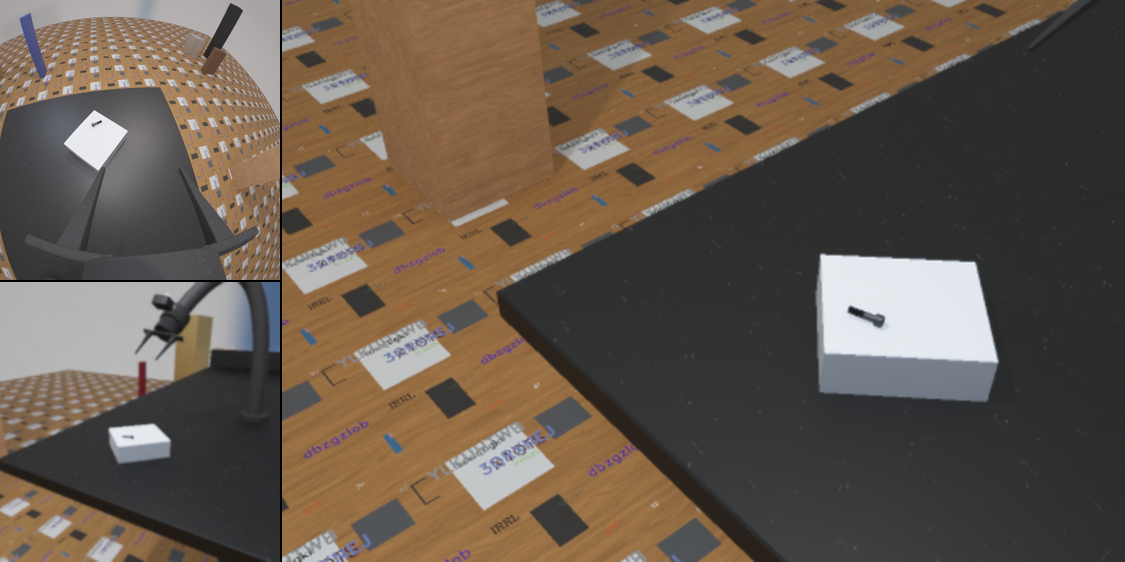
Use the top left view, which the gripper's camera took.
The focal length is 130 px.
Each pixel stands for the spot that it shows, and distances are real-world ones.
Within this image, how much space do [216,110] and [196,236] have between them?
171.2 cm

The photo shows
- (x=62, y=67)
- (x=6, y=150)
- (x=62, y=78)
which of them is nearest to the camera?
(x=6, y=150)

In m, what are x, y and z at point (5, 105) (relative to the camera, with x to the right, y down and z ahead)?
(-1.679, -0.437, 1.009)

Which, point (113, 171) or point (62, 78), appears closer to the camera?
point (113, 171)

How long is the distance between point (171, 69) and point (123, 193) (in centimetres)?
194.3

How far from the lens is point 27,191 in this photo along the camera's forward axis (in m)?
0.234

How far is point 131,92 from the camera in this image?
42.5 centimetres

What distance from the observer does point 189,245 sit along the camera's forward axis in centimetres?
25.7

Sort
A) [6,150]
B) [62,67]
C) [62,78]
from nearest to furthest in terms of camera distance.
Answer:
[6,150]
[62,78]
[62,67]

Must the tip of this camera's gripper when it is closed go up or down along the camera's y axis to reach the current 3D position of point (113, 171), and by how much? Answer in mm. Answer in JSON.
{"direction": "down", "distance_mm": 50}

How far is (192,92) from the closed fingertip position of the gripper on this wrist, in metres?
1.786

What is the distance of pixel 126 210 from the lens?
27.5 cm

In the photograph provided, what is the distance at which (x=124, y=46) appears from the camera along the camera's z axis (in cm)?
184.1

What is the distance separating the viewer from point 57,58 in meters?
1.484

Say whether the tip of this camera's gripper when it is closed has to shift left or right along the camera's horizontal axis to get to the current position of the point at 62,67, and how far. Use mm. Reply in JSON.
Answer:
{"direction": "left", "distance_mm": 1051}

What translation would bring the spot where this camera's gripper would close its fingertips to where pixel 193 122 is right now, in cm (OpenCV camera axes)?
(59.8, -21.6, 126.3)

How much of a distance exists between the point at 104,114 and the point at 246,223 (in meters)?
1.840

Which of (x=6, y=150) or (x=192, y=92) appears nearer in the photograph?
(x=6, y=150)

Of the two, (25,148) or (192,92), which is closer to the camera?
(25,148)

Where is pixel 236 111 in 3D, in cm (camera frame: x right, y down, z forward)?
(155.8, -44.9, 170.5)

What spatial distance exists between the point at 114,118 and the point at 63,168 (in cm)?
19.6

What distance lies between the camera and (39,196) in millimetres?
239

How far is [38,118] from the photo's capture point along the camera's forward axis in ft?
1.056

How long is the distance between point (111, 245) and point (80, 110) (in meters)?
0.377

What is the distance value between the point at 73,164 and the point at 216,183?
1.310 metres

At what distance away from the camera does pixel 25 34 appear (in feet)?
2.202

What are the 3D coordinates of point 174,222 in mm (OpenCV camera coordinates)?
(90, 206, 280)
